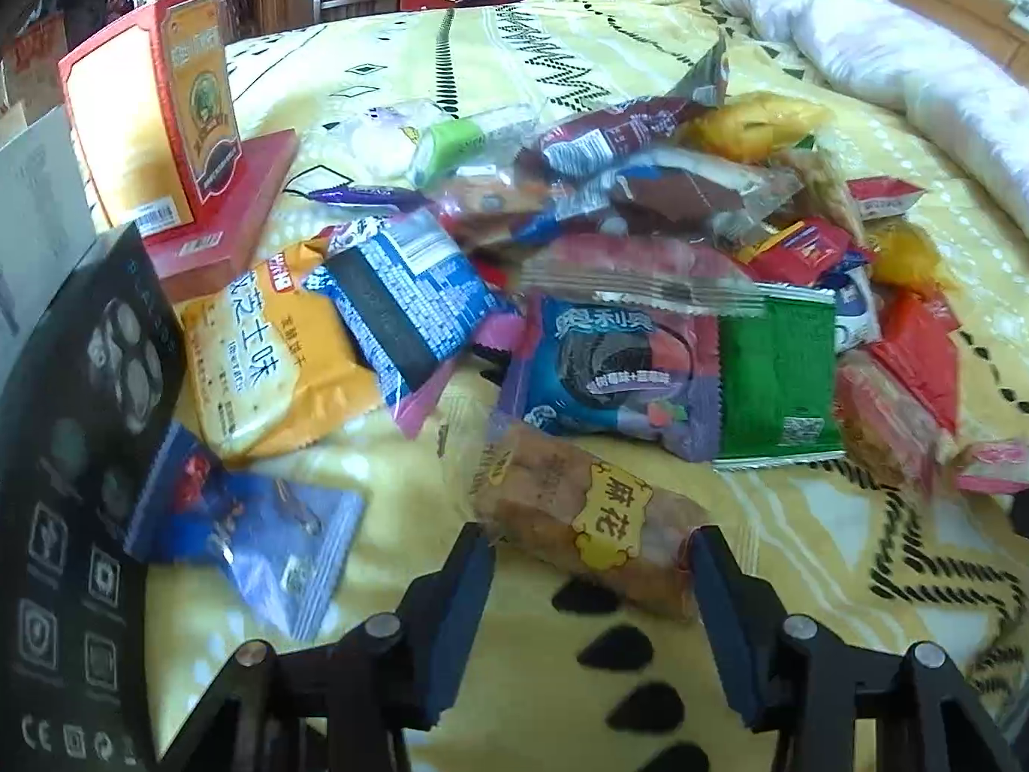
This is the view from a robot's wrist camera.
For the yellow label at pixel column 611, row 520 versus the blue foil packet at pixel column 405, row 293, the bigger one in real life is the blue foil packet.
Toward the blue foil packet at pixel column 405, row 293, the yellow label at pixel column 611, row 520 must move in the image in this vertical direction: up.
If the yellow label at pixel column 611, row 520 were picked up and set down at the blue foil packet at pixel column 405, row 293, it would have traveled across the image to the left.
